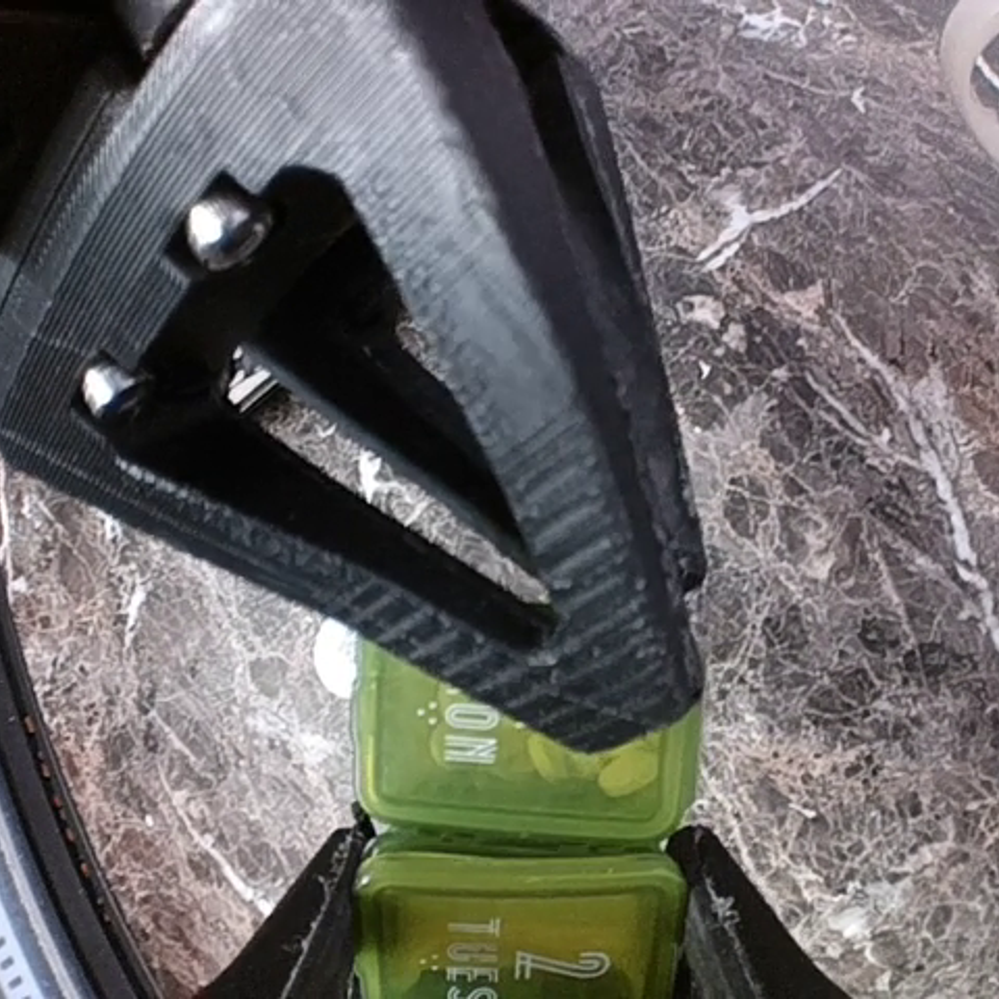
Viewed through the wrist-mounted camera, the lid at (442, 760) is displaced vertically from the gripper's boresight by 0.02 metres up.
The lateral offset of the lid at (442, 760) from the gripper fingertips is 0.01 metres left.
